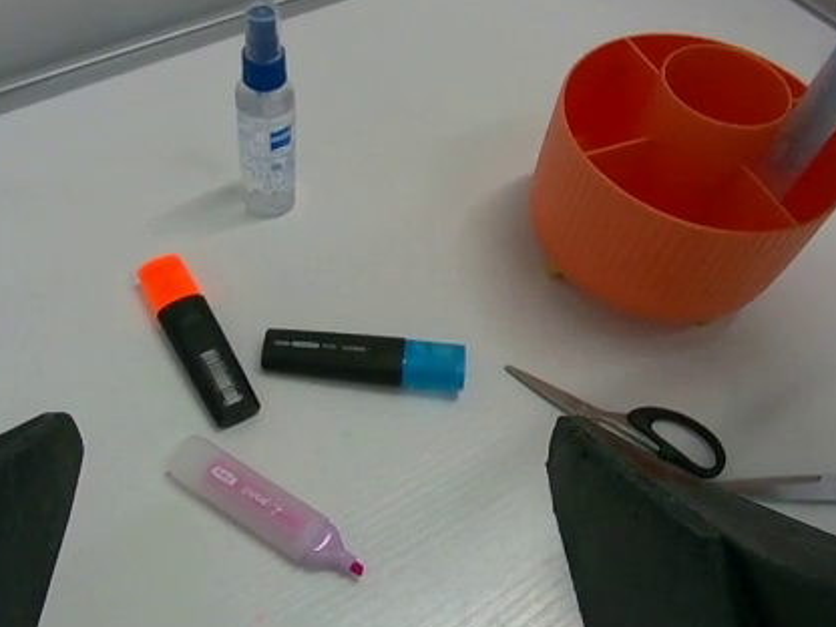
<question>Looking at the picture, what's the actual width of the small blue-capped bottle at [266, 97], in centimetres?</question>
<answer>2.9 cm or so.</answer>
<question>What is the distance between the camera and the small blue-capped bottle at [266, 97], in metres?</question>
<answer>Depth: 0.400 m.</answer>
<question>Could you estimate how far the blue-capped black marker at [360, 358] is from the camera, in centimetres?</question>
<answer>Roughly 40.0 cm from the viewpoint.</answer>
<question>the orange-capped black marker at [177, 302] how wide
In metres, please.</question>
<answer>0.025 m</answer>
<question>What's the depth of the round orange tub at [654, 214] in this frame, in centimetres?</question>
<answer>Looks like 35.8 cm.</answer>
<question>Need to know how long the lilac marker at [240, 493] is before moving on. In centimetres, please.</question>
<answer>Roughly 10.2 cm at its longest.</answer>
